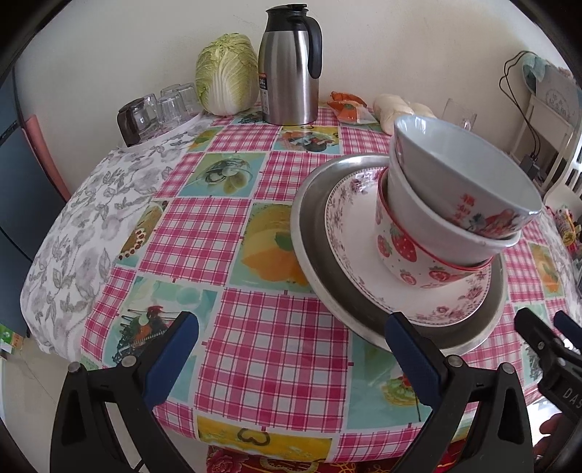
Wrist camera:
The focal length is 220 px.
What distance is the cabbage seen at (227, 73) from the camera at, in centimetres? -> 34.9 cm
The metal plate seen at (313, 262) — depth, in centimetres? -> 15.8 cm
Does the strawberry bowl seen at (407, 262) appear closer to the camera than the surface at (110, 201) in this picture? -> yep
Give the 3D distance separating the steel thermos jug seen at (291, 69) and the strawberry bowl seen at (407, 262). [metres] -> 0.404 m
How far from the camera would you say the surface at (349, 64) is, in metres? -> 0.430 m
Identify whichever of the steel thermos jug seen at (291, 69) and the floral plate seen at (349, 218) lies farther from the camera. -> the steel thermos jug
